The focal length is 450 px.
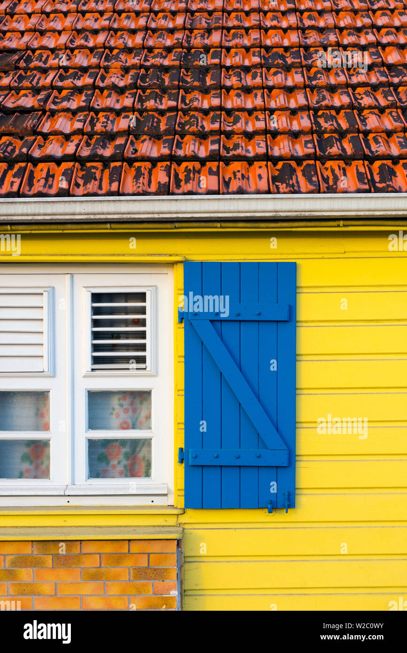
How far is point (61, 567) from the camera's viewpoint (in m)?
3.03

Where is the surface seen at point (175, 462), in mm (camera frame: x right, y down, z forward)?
(-189, 926, 3102)

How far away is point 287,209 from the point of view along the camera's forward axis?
285cm

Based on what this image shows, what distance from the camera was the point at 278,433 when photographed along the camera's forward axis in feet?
9.94

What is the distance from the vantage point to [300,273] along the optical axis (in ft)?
10.2

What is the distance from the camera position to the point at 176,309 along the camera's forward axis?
10.2 ft

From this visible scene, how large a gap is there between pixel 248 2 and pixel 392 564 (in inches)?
186

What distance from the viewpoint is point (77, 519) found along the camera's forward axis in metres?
3.08

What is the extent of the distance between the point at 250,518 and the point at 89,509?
43.3 inches

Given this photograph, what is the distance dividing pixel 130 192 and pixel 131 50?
1.60 meters

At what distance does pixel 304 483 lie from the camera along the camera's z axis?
309cm

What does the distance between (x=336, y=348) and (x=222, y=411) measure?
88 cm

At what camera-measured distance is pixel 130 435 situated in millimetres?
3145

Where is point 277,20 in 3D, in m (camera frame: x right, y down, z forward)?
(0.63, -2.60, 3.87)

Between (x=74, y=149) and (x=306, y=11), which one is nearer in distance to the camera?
(x=74, y=149)

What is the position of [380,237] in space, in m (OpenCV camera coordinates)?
(1.21, -0.60, 3.10)

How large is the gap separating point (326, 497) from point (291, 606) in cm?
79

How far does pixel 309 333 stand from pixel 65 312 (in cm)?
168

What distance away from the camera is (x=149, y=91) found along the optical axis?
3.38 meters

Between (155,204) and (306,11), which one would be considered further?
(306,11)
